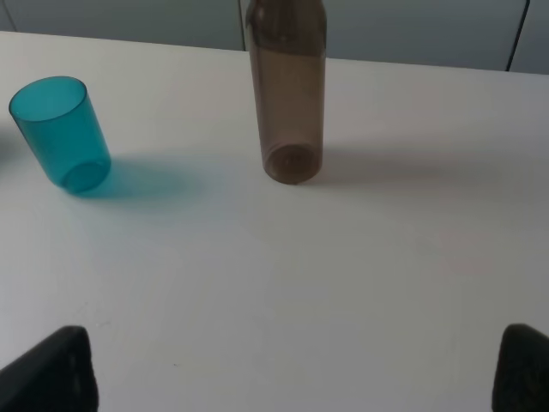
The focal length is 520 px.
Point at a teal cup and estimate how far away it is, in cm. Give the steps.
Pixel: (62, 131)
Edge pixels: (40, 80), (81, 193)
Size in pixels = sqrt((81 - 40)**2 + (193 - 80)**2) = 120 px
Physical size ~ 11.2 cm
Depth = focal length * physical size / size in pixels = 520 * 11.2 / 120 = 48.5 cm
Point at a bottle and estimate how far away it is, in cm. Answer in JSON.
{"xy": [286, 90], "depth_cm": 42.9}
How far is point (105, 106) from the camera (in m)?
0.609
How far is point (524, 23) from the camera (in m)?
0.655
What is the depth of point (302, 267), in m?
0.439
